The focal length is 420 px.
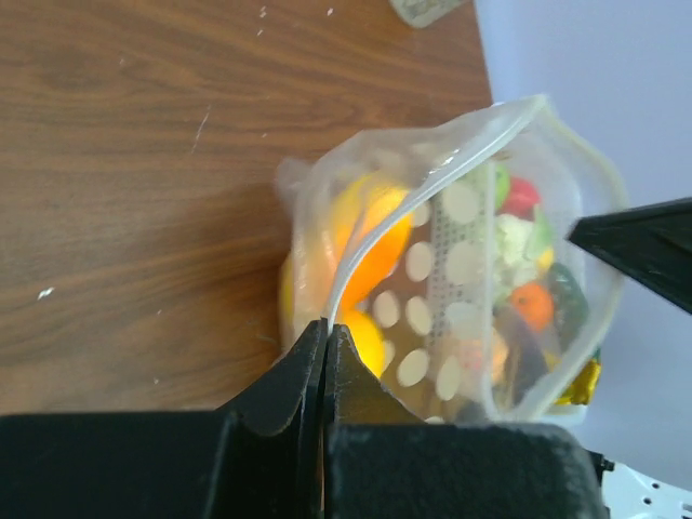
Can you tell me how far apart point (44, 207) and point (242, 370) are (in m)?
0.175

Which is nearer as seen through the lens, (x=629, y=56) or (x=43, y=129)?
(x=43, y=129)

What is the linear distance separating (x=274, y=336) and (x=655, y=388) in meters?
0.605

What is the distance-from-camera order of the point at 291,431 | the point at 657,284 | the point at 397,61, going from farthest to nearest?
the point at 397,61, the point at 657,284, the point at 291,431

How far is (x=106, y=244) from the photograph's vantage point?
276 millimetres

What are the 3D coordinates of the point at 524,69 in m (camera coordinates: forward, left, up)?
(0.706, -0.290, 0.326)

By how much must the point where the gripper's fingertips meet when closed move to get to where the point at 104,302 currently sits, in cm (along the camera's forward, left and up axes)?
(12.4, 15.4, -0.1)

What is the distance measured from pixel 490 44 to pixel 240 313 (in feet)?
2.088

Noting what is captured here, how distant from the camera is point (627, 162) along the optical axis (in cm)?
61.8

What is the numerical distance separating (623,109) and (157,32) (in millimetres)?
624

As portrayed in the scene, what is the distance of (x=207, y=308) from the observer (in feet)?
1.048

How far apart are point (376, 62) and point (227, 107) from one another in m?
0.222

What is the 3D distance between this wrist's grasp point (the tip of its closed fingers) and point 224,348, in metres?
0.203

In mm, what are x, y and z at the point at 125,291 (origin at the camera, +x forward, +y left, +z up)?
(282, 153, -19)

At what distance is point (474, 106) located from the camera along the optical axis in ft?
2.116

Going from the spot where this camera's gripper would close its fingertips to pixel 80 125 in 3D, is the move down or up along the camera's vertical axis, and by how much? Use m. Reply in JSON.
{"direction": "up", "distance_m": 0.114}

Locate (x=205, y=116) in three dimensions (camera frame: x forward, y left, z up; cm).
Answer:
(33.6, 11.8, 11.8)

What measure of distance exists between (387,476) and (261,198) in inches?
13.76

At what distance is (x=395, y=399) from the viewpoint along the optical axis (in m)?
0.084

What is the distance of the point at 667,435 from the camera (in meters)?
0.629

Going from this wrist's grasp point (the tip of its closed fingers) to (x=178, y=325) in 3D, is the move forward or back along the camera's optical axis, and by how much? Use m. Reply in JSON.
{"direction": "forward", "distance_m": 0.155}

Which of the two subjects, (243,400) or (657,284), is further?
(657,284)

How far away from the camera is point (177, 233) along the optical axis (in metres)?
0.311

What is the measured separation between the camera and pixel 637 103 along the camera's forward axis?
1.971 feet

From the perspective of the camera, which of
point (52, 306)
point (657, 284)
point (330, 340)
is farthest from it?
point (52, 306)

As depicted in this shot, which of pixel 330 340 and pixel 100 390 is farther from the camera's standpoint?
pixel 100 390

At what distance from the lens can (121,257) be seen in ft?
0.927
